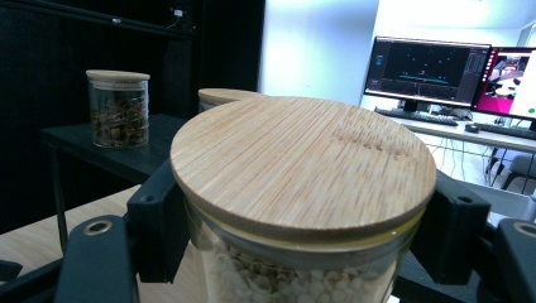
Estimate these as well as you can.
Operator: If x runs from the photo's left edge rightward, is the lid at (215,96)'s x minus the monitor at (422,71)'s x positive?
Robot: no
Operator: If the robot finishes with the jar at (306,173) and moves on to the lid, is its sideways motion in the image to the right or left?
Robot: left
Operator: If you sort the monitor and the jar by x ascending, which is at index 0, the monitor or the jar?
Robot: the jar
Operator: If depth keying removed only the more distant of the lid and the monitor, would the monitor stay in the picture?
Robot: no
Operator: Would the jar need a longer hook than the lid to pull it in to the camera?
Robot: no
